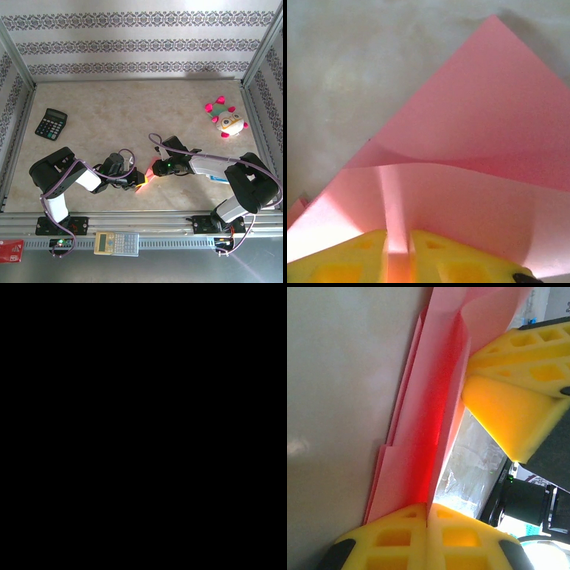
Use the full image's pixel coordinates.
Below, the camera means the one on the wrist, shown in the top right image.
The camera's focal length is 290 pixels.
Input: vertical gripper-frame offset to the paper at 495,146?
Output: 3.6cm up.
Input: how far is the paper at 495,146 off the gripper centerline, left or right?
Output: 2.5cm right.
